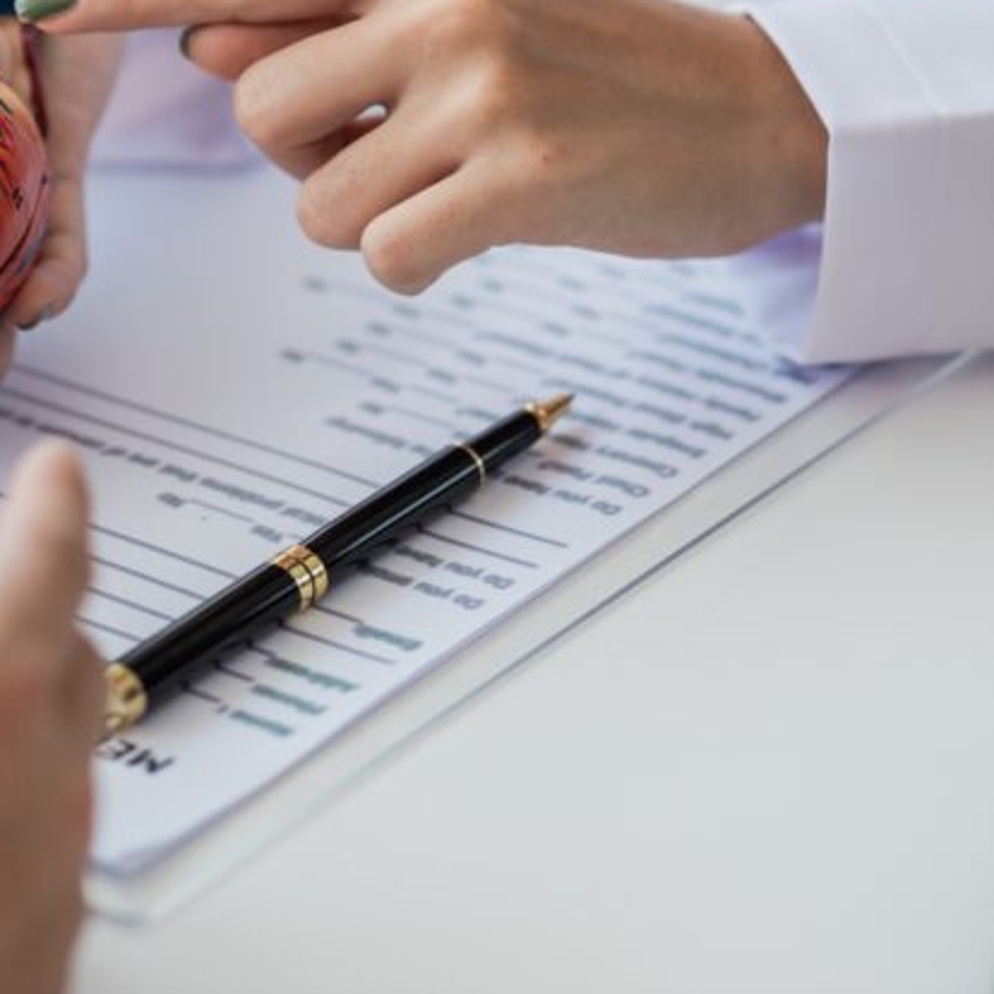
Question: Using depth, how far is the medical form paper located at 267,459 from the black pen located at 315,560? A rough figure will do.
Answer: Close to 58 mm.

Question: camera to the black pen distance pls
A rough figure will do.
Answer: Somewhere near 760 mm.

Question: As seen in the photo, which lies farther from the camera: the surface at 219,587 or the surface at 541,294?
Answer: Probably the surface at 541,294.

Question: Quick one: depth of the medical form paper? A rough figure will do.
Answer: I'd estimate 815 mm.

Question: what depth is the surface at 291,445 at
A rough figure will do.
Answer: Looks like 821 mm.

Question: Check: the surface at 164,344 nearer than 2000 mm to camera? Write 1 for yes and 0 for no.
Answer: 1

